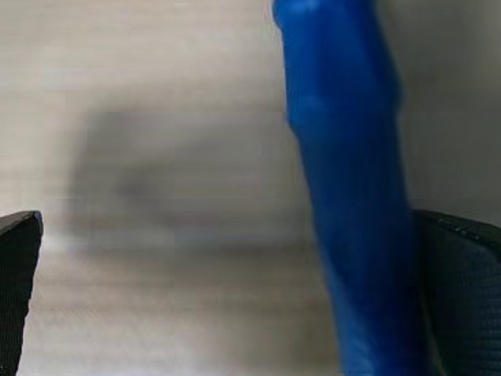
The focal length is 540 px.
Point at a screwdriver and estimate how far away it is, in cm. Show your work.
Location: (342, 81)
Edge pixels: (315, 234), (414, 219)
Size in the image = sqrt((414 - 315)^2 + (234 - 219)^2) = 100 px
Physical size ≈ 1.7 cm
Depth = focal length * physical size / size in the image = 540 * 1.7 / 100 = 9.2 cm
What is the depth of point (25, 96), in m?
0.123
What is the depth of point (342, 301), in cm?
9.0
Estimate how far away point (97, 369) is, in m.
0.110
